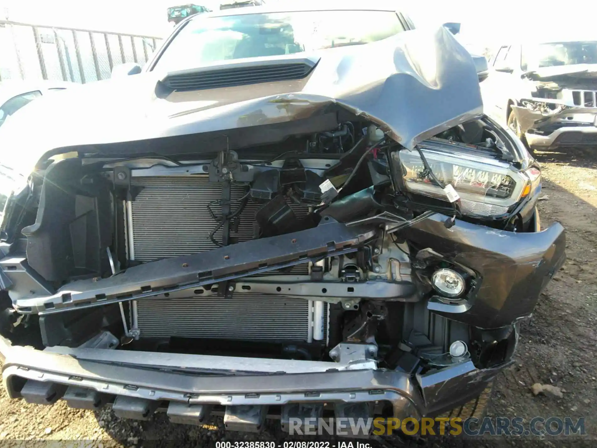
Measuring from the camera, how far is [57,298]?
5.98 feet

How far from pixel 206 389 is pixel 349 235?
86cm

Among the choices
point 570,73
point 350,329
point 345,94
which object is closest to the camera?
point 345,94

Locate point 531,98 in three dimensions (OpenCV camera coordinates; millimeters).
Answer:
(3567, -1919, 6363)

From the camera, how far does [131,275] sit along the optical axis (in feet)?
6.13

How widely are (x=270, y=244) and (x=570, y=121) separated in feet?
20.5

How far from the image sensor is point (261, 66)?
1.82 metres

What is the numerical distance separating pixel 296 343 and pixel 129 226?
3.45ft

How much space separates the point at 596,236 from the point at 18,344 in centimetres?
498

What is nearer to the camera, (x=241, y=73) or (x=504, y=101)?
(x=241, y=73)

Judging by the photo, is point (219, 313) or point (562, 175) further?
point (562, 175)

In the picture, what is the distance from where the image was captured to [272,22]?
3021 millimetres

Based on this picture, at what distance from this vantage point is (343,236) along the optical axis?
1727mm

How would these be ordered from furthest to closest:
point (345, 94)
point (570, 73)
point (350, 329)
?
point (570, 73) → point (350, 329) → point (345, 94)

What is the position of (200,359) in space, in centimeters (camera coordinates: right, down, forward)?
(-44, 62, 189)

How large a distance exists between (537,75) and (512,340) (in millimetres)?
6104

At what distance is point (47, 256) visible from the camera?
1871 millimetres

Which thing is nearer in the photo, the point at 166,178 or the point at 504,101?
the point at 166,178

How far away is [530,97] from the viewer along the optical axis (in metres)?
6.38

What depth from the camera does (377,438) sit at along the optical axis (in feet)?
6.61

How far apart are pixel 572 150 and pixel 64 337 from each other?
7.93 metres

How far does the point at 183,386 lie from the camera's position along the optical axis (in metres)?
1.71

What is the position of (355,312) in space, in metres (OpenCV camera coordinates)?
(0.29, 0.45, 2.10)
